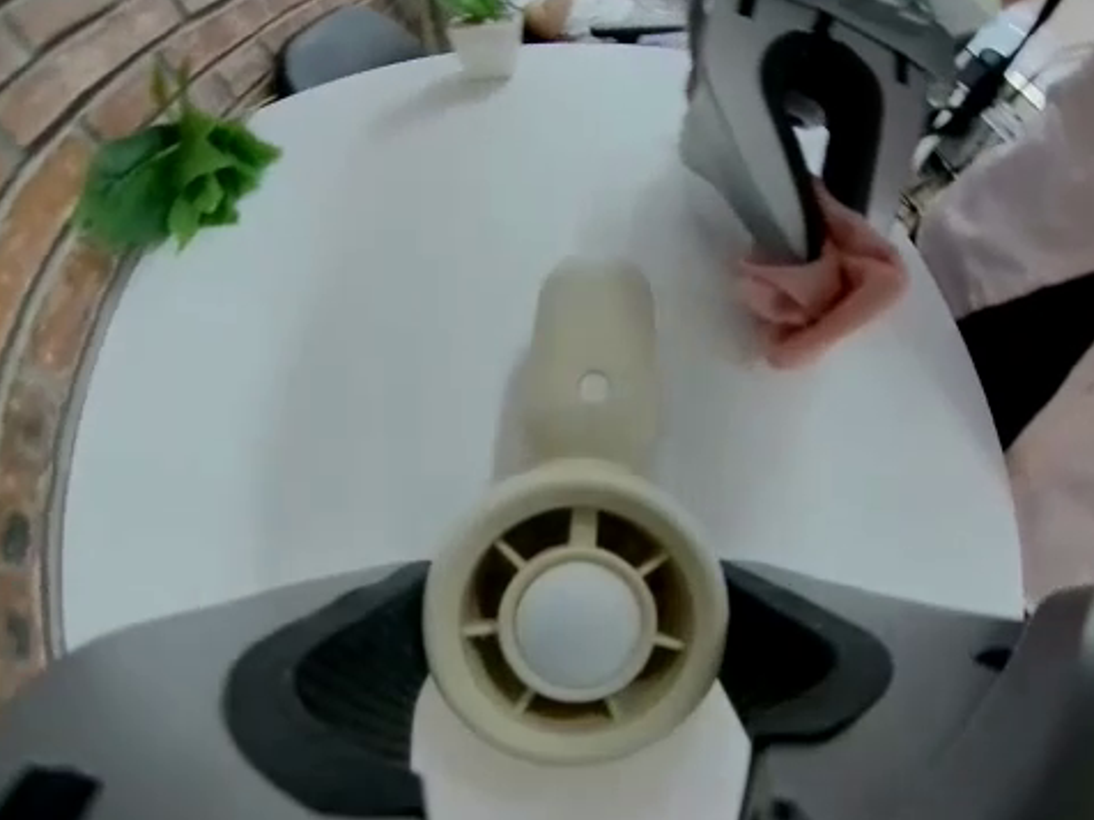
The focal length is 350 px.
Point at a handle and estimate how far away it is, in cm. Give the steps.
Pixel: (591, 384)
Opposite edges: (525, 366), (653, 366)
Apparent size = 653 − 525 = 128 px
Actual size ≈ 4.0 cm
Distance = focal length × actual size ÷ apparent size = 350 × 4.0 ÷ 128 = 10.9 cm
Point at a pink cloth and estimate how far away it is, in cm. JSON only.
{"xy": [810, 306], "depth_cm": 9.9}
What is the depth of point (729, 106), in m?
0.088
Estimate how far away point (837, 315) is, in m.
0.095
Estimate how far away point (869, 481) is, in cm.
11.9
